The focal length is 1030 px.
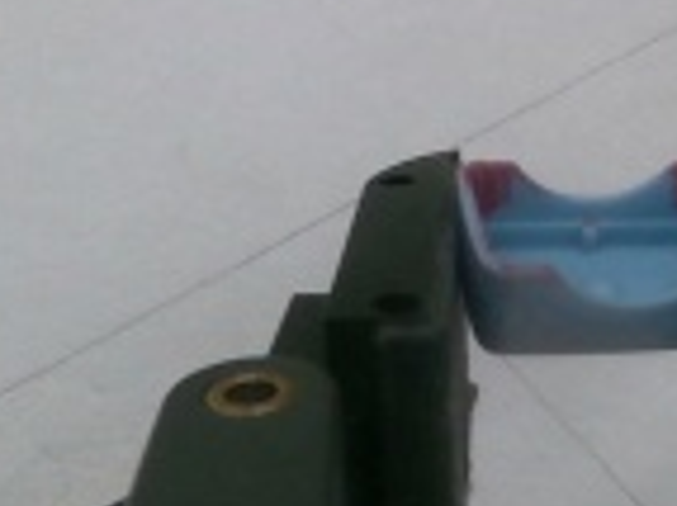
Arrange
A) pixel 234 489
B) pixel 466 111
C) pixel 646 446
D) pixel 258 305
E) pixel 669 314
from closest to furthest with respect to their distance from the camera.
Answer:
1. pixel 234 489
2. pixel 669 314
3. pixel 646 446
4. pixel 258 305
5. pixel 466 111

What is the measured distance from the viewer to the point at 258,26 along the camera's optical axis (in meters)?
0.21

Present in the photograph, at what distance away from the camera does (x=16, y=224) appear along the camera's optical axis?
0.612 ft

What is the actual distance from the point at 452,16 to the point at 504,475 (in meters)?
0.10

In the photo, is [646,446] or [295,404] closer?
[295,404]

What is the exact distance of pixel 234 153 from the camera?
19.4 cm

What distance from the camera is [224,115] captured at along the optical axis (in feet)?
0.66

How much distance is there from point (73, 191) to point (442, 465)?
0.12 meters

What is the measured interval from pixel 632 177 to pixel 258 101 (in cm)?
7.2

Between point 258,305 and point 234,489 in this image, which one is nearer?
point 234,489

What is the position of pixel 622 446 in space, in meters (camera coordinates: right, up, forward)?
(0.043, -0.029, 0.148)

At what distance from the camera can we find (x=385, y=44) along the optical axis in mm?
210

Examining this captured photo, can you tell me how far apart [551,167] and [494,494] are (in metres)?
0.07

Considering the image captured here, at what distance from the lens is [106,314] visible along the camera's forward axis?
17.3 cm

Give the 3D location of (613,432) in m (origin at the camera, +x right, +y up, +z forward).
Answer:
(0.042, -0.027, 0.150)

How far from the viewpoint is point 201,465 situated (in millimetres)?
71

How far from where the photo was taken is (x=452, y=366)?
83 mm
